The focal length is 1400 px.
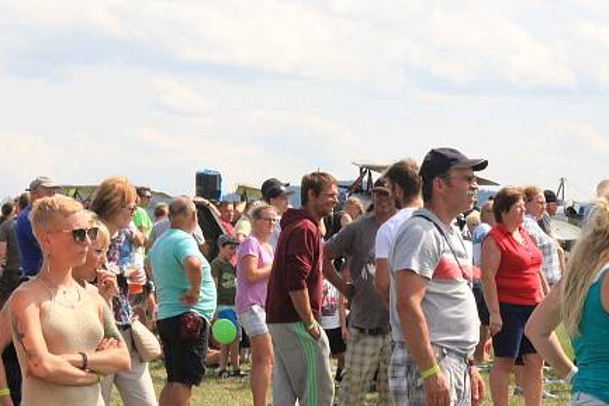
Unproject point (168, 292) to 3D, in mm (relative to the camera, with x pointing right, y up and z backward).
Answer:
(-957, -631, -9767)

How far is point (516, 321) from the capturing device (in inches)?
413

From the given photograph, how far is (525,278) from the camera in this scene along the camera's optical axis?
10548 mm

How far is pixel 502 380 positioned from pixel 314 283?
2209 millimetres

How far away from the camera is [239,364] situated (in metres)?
15.7

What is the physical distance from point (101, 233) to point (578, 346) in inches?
73.6

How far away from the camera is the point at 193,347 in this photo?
31.7ft

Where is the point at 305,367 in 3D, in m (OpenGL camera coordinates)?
(0.01, -1.08, -9.10)

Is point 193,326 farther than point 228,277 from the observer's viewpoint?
No

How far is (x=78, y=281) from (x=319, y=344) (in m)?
3.96

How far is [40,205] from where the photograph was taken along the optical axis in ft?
16.8

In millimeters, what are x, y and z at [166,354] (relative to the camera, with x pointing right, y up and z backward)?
(-971, -1070, -9789)

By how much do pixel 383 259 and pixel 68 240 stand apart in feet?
12.4

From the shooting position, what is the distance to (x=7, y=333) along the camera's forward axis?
205 inches

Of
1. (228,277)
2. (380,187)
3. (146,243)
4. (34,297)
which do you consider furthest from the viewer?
(146,243)

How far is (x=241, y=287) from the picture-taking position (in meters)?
11.6

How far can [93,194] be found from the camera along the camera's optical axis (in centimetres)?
713

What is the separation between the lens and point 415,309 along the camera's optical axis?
5.93 metres

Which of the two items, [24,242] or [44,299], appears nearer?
[44,299]

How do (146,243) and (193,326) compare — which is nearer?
(193,326)

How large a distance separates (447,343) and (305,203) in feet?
10.6

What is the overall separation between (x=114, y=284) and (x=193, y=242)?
3.53 meters

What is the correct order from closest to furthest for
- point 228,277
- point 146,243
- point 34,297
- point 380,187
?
1. point 34,297
2. point 380,187
3. point 228,277
4. point 146,243
